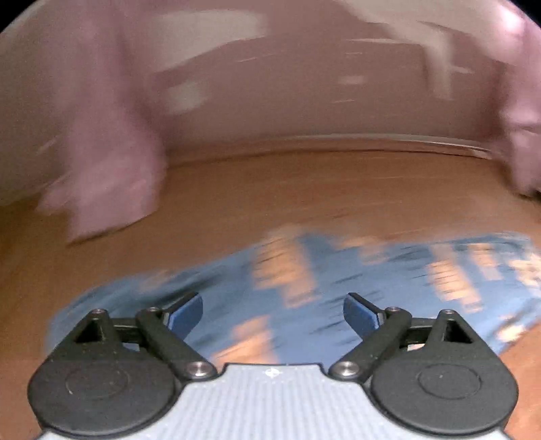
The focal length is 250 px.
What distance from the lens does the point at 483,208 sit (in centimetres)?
35.4

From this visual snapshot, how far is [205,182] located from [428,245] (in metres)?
0.33

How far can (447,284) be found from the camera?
0.779 feet

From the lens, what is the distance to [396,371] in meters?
0.05

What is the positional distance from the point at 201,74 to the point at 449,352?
55.4 centimetres

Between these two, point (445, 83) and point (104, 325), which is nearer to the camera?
point (104, 325)

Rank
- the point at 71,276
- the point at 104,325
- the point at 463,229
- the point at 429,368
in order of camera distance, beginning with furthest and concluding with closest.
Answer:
the point at 463,229 > the point at 71,276 > the point at 104,325 > the point at 429,368

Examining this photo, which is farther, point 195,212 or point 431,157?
point 431,157

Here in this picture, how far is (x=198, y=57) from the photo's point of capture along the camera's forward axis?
15.66 inches

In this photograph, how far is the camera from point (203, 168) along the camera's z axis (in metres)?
0.39

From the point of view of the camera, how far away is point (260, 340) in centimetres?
19.2

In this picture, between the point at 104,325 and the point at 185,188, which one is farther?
the point at 185,188

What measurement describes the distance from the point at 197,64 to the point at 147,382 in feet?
1.76

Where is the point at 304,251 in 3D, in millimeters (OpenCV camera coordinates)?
(29, 25, 266)

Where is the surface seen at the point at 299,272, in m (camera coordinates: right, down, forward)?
(0.023, 0.044, 0.246)

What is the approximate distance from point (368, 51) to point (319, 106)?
7.41 inches

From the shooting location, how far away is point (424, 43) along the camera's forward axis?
0.41 m

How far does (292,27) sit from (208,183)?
0.37 metres

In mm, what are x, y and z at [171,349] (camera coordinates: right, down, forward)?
(-31, 36, 62)

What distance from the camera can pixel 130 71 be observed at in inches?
12.47

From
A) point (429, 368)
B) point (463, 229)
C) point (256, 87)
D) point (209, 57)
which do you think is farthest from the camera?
point (256, 87)

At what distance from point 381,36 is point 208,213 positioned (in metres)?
0.55

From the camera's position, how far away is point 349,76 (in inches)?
18.71
